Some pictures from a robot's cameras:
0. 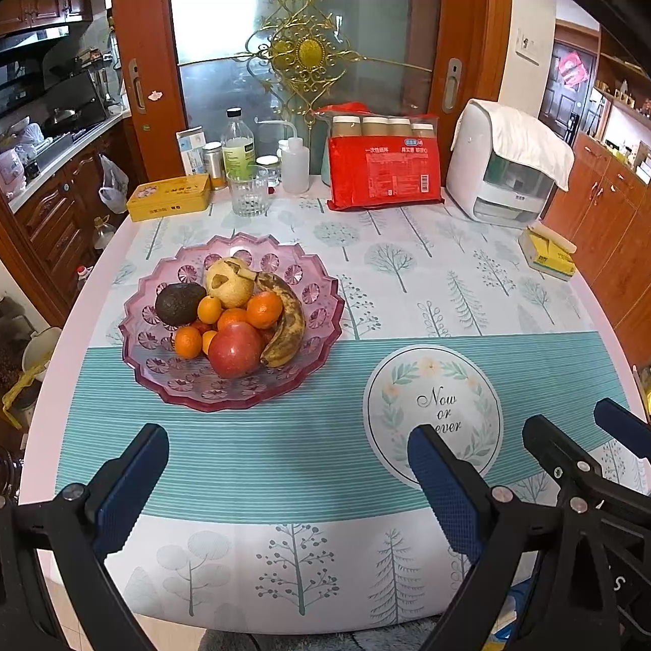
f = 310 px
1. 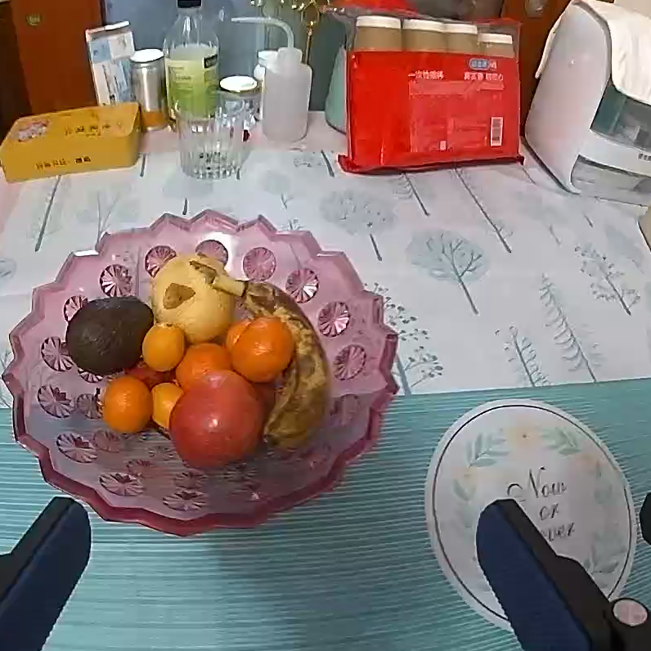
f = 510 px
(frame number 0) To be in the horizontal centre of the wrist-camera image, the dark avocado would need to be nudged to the right.
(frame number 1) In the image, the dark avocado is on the left.
